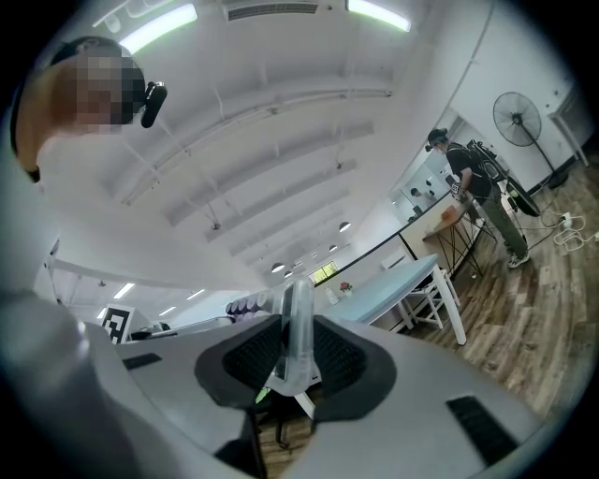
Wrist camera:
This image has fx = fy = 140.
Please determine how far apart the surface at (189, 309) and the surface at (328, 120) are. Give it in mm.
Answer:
7990 mm
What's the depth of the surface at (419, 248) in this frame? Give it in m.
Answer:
1.489 m
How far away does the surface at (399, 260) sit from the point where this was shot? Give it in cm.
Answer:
143.1 cm
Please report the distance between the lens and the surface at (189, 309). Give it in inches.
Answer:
190.7 in
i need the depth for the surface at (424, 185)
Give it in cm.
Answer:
377.3 cm
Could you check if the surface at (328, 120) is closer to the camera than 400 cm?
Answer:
Yes
